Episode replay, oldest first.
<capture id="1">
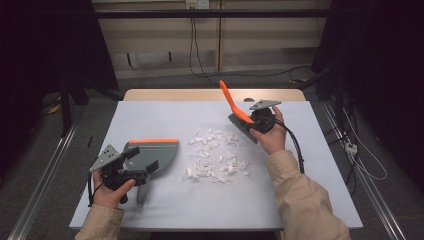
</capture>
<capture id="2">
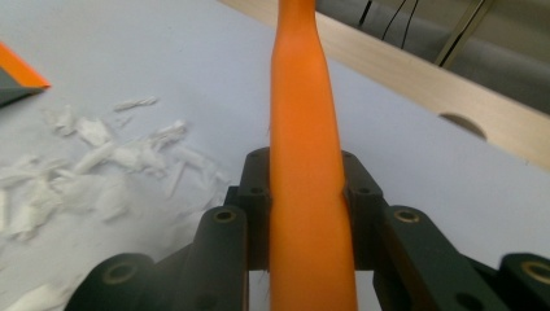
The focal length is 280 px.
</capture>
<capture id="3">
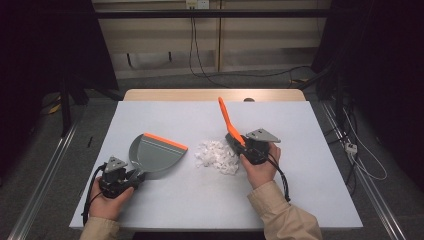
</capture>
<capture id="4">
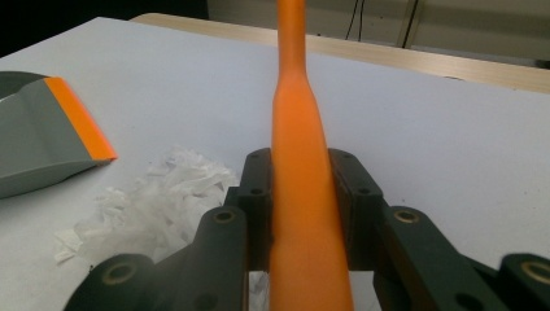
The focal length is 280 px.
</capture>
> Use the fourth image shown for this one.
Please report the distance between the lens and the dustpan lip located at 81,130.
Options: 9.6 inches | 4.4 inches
9.6 inches
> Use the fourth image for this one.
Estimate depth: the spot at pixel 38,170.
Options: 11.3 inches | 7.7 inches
7.7 inches
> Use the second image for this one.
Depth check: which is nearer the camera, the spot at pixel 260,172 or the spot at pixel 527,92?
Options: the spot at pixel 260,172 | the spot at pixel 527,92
the spot at pixel 260,172
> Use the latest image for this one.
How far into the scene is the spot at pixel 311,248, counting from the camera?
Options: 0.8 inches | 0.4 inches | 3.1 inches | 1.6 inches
3.1 inches
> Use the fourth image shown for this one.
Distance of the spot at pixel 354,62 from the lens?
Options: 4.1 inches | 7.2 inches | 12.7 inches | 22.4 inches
12.7 inches
